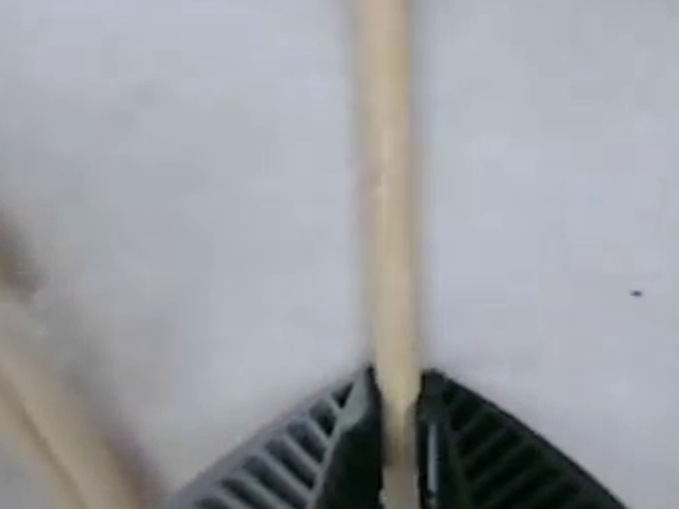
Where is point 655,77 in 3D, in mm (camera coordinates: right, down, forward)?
(38, -21, 106)

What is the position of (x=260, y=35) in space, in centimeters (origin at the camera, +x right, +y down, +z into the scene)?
(-0.9, -2.6, 10.8)

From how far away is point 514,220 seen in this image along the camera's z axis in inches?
4.58

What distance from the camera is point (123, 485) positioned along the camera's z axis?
0.460 feet

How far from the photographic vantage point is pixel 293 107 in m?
0.112

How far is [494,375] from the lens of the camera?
5.01 inches

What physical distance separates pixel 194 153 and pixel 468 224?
0.036 metres

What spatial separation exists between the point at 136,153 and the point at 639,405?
7.7 centimetres

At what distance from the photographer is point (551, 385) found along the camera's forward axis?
0.417ft

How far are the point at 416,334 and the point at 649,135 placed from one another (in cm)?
4.1

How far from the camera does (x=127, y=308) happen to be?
126mm

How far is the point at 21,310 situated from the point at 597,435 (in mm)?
82

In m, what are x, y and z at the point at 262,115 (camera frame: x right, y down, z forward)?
(-0.009, -0.017, 0.113)

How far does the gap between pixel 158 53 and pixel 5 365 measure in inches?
1.96

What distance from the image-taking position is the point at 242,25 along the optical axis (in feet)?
0.354

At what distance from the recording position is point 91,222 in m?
0.121

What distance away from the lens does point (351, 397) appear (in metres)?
0.122

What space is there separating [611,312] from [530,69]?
0.120 feet
